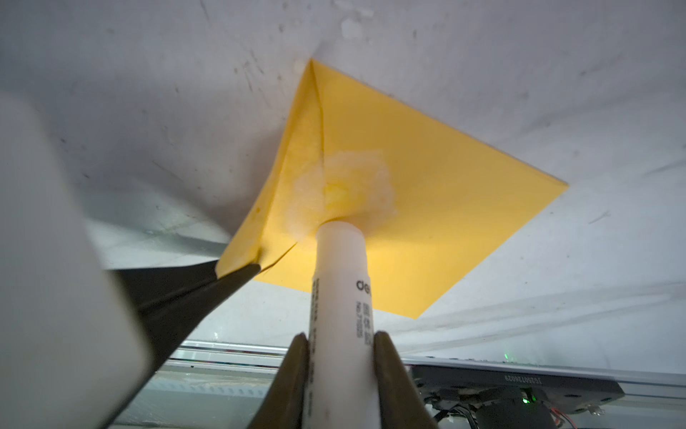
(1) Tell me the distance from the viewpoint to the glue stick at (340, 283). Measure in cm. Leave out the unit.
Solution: 9.3
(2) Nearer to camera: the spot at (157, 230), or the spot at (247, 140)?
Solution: spot at (247, 140)
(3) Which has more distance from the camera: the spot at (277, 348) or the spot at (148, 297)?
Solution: spot at (277, 348)
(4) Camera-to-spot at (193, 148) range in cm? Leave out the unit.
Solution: 9.2
